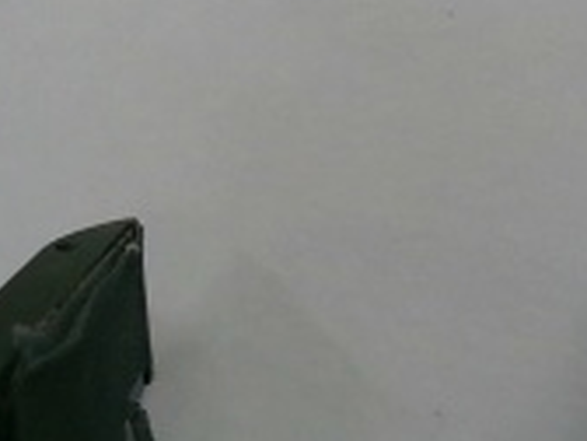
### How far off is point (319, 120) from whoever took this picture?
(A) 4.4 inches (B) 2.3 inches
(A) 4.4 inches

### What is the Euclidean distance between point (462, 267) and point (82, 29)?
(A) 0.9 inches (B) 1.6 inches (C) 3.0 inches (D) 5.7 inches
(C) 3.0 inches

### How far back from the lens is point (263, 145)?
(A) 2.6 inches (B) 7.2 inches (C) 1.6 inches (D) 4.3 inches
(D) 4.3 inches

### How far off is point (319, 120) from point (532, 197)?
(A) 0.8 inches (B) 1.3 inches
(B) 1.3 inches

